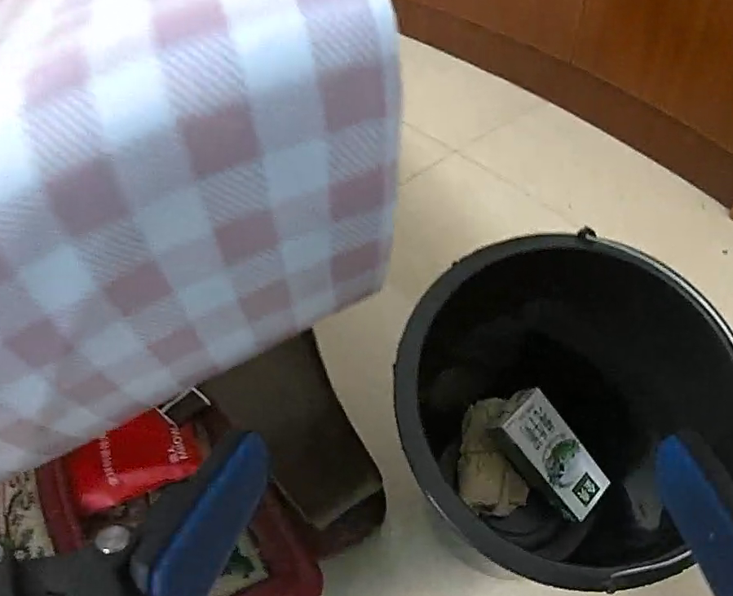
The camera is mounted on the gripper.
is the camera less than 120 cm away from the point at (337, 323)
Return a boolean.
true
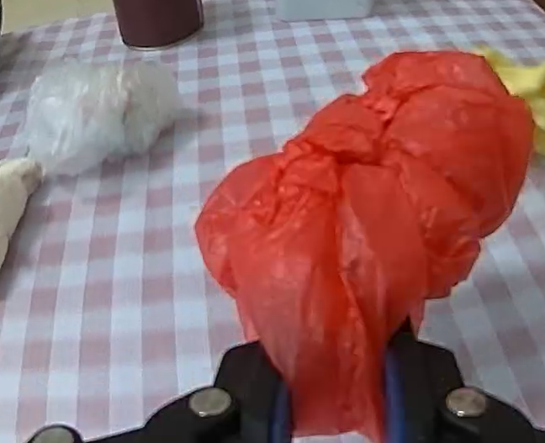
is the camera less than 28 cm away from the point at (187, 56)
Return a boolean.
false
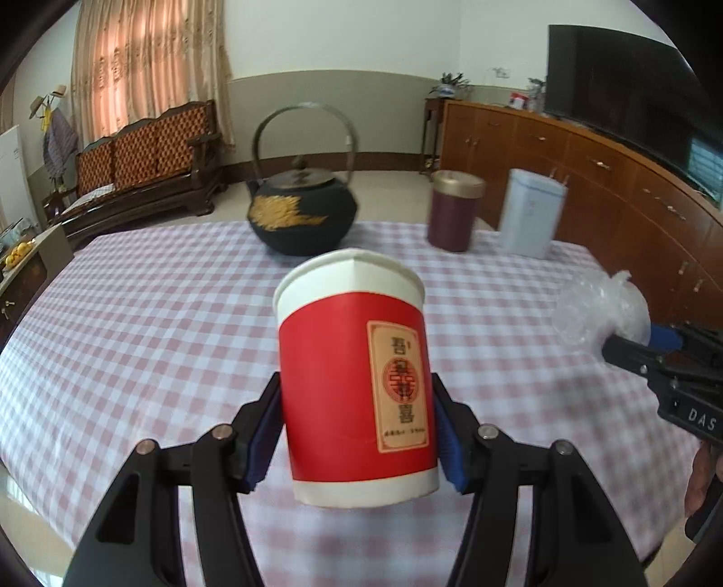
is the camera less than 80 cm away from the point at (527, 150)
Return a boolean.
false
